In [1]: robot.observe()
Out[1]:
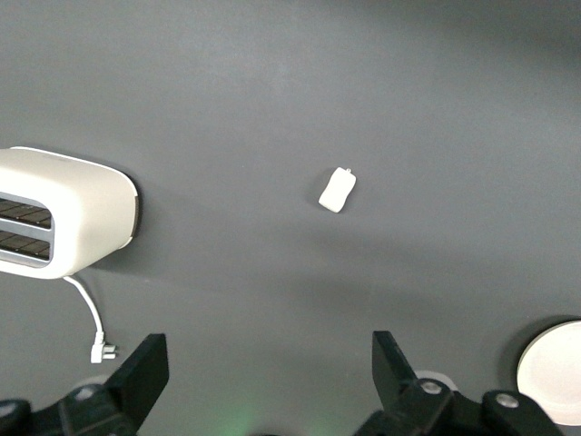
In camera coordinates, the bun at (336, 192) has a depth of 52.6cm.
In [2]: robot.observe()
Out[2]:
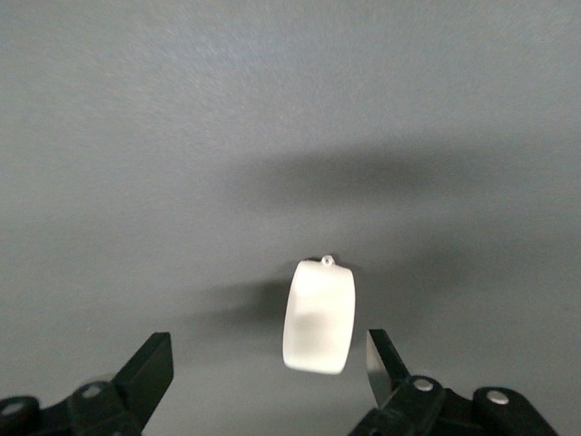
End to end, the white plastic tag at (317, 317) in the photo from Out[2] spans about 6.6cm.
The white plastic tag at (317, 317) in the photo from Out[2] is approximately 3.8cm in width.
